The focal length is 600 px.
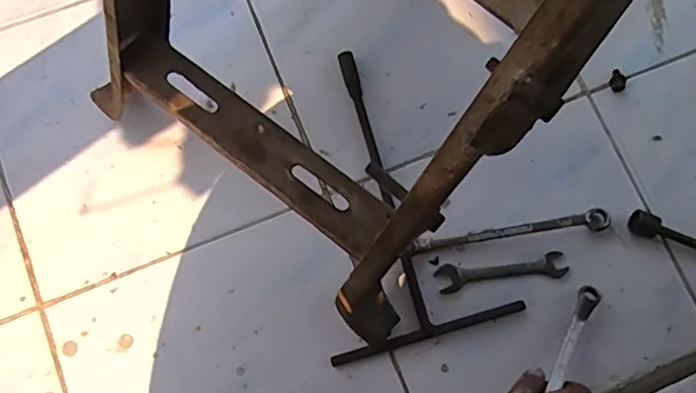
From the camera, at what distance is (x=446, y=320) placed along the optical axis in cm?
58.9

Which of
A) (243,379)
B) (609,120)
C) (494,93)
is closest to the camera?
(494,93)

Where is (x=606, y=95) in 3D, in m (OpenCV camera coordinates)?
(0.277, -0.108, 0.646)

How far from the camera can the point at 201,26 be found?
0.65m

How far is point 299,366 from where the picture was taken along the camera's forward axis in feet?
1.90

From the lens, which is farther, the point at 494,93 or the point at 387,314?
the point at 387,314

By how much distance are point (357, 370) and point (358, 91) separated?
0.28 metres

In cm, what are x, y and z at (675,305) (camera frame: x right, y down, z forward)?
(32.4, 10.8, 59.6)

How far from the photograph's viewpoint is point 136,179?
616 millimetres

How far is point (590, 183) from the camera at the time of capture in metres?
0.63

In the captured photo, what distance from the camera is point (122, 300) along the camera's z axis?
59.1 cm

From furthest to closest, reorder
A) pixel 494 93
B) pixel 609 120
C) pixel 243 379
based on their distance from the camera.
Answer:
pixel 609 120
pixel 243 379
pixel 494 93

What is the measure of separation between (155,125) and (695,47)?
59.4cm

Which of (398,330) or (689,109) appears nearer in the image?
(398,330)

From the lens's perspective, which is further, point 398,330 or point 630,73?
point 630,73

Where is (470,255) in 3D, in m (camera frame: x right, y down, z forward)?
(0.123, 0.059, 0.602)

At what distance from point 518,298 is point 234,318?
0.28 meters

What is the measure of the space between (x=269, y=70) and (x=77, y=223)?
0.25 meters

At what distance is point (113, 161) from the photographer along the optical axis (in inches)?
24.25

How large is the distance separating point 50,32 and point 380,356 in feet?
1.60

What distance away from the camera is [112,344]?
0.58 meters

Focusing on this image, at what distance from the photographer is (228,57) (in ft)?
2.11

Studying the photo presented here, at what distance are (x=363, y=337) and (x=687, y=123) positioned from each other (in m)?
0.41
